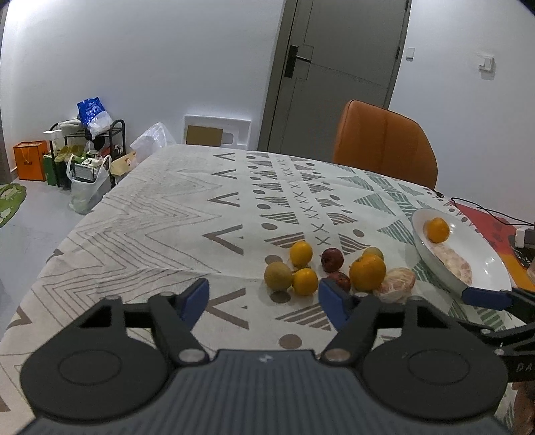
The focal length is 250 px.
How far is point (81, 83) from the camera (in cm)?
125.4
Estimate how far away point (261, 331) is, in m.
0.18
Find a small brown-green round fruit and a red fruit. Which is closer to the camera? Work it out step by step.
Small brown-green round fruit: pixel (277, 275), depth ≈ 21.5 cm
Red fruit: pixel (331, 257), depth ≈ 24.9 cm
Comparison: 21.5 < 24.9
Closer: small brown-green round fruit
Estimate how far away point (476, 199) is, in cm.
82.5
